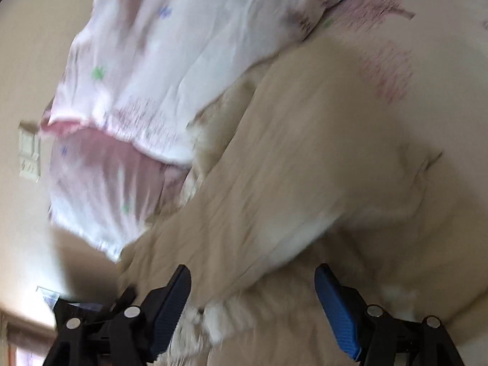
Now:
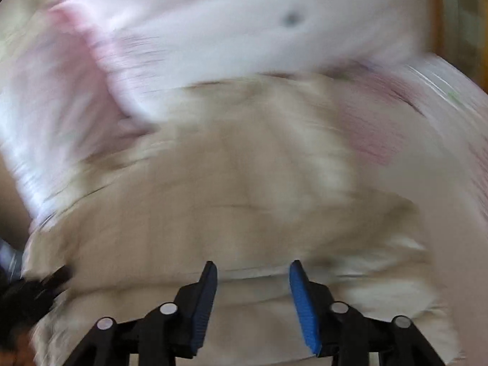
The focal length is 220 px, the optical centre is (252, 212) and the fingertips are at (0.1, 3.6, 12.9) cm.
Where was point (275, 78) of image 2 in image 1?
[262, 65]
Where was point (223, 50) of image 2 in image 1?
[195, 77]
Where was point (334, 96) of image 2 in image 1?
[326, 49]
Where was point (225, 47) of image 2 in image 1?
[194, 74]
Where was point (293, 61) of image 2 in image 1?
[261, 45]
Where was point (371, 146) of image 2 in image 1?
[383, 83]
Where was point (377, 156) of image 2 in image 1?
[395, 91]
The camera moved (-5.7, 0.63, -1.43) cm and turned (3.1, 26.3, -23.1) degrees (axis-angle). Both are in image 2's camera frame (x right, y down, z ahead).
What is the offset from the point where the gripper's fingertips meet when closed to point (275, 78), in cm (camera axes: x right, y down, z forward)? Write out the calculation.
In image 1: (262, 65)
Lens distortion: too large to triangulate
Depth by eye ≈ 24.2 cm
Right of the camera ≈ 3.0 cm
Down from the camera ≈ -17.2 cm
Offset = (right, down, depth) - fingertips = (3.0, -17.2, 24.2) - (0.1, 3.6, 12.9) = (2.9, -20.8, 11.3) cm
Between the fingers? no
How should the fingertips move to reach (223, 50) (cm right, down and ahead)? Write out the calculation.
In image 1: (195, 77)
Lens distortion: too large to triangulate
Depth by eye ≈ 21.7 cm
Right of the camera ≈ -3.6 cm
Down from the camera ≈ -20.1 cm
Offset = (right, down, depth) - fingertips = (-3.6, -20.1, 21.7) - (0.1, 3.6, 12.9) = (-3.7, -23.7, 8.8) cm
Between the fingers? no
